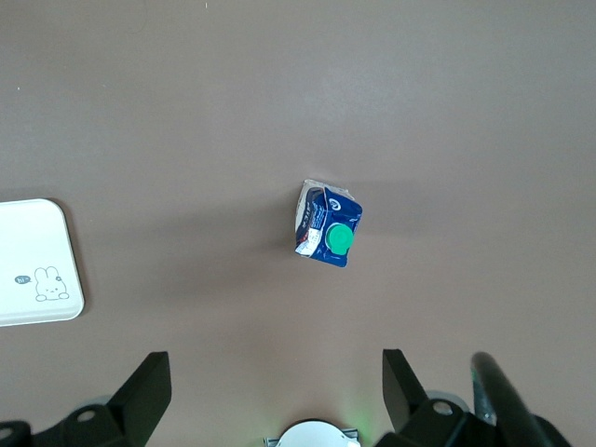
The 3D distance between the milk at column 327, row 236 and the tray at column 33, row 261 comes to 0.540m.
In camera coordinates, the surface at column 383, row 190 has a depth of 0.607m.
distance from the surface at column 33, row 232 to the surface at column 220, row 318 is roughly 0.353m
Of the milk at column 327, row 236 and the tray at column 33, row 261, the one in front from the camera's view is the milk.
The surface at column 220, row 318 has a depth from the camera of 0.657m.
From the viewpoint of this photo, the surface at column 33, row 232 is 0.612m away.
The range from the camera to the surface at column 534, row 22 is 0.551m.
